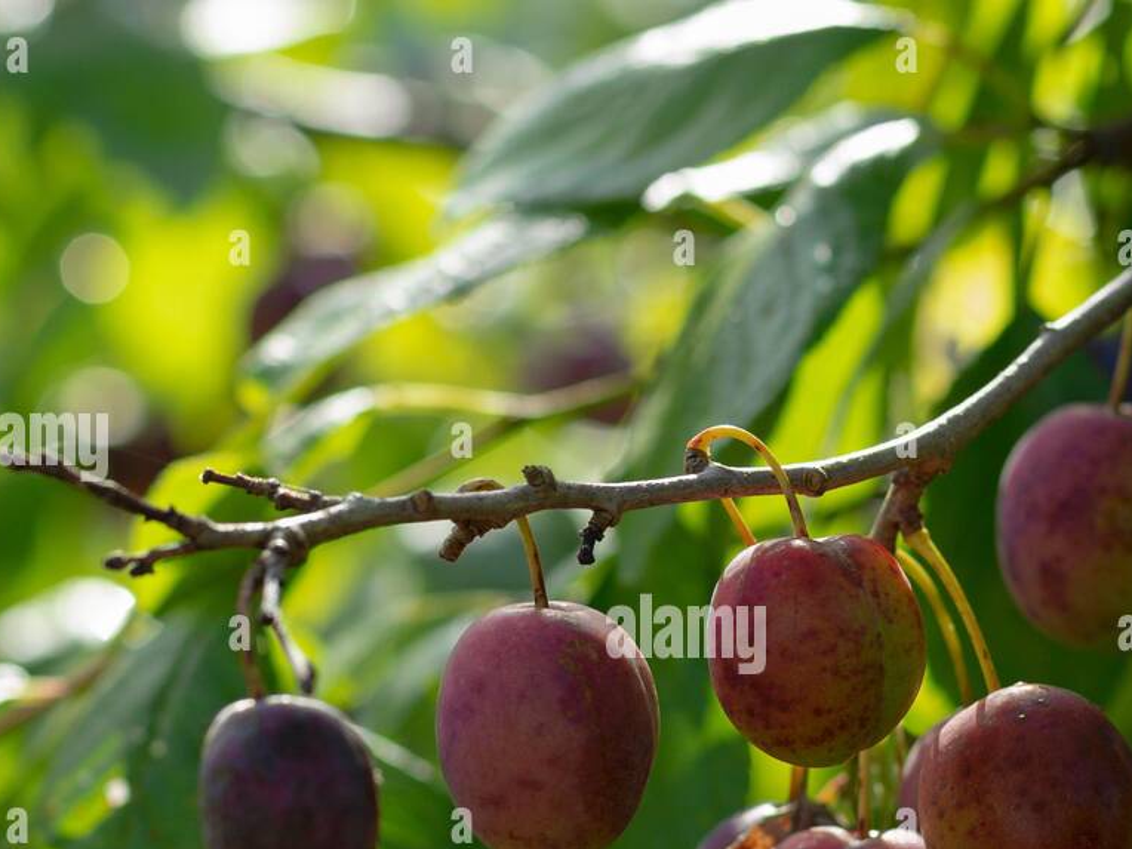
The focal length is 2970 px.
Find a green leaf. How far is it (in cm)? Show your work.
Position in the image: (769, 303)
Edge pixels: (623, 557), (909, 117)
Size in the image = √((909 − 623)² + (557 − 117)²) = 525 px
True size ≈ 8.9 cm
Depth = focal length × true size ÷ size in the image = 2970 × 8.9 ÷ 525 = 50.3 cm
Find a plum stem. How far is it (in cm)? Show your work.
Position in the image: (957, 599)
Edge pixels: (917, 525), (999, 686)
Size in the image = √((999 − 917)² + (686 − 525)²) = 181 px
True size ≈ 2.5 cm
Depth = focal length × true size ÷ size in the image = 2970 × 2.5 ÷ 181 = 41.0 cm
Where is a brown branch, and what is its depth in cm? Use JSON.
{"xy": [726, 477], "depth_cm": 38.3}
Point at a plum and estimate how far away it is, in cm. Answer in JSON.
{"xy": [1039, 823], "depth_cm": 40.0}
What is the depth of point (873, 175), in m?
0.526
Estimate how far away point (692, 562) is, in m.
0.521
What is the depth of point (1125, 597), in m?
0.461
